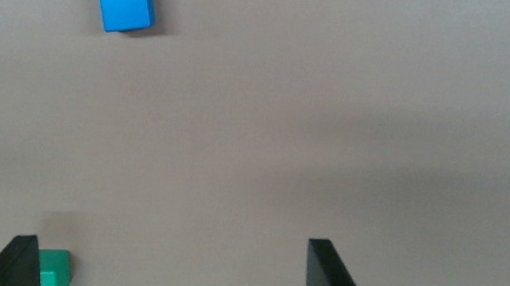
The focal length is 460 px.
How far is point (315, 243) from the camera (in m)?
0.151
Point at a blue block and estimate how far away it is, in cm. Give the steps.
Position in the image: (127, 6)
Edges: (102, 10), (153, 3)
Apparent span = √((153 − 102)² + (10 − 3)²) = 51 px
Real span ≈ 5.5 cm
Depth = focal length × real span ÷ apparent span = 460 × 5.5 ÷ 51 = 49.6 cm
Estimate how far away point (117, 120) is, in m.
0.550
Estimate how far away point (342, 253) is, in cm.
57.7
